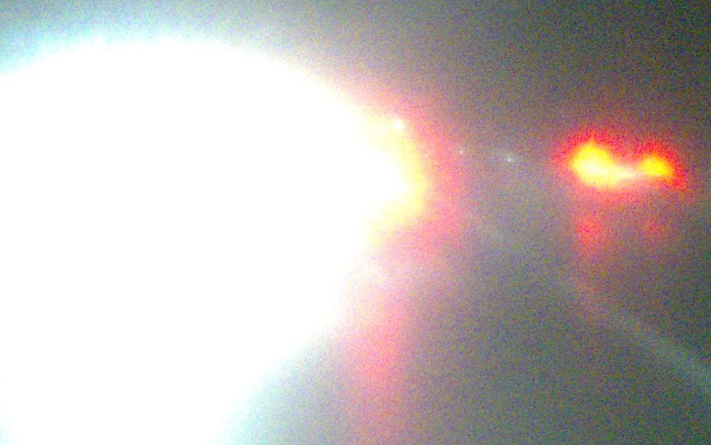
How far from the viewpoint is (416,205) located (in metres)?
25.1

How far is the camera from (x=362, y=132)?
25045 millimetres

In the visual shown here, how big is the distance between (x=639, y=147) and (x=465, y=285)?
1028 inches

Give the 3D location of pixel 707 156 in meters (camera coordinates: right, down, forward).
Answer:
(7.52, -1.40, 54.42)

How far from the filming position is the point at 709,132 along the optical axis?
54.6 metres

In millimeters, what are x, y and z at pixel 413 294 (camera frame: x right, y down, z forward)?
(565, 697, 25137)

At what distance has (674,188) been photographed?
50640 mm

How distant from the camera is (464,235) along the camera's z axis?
25.1 m

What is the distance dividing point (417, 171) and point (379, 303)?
1.33m

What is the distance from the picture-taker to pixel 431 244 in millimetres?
24970

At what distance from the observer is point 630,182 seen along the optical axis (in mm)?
50590

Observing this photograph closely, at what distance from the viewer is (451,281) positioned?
979 inches

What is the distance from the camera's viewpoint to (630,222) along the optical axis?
50515 millimetres

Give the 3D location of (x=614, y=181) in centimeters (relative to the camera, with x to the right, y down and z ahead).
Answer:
(511, -80, 5030)
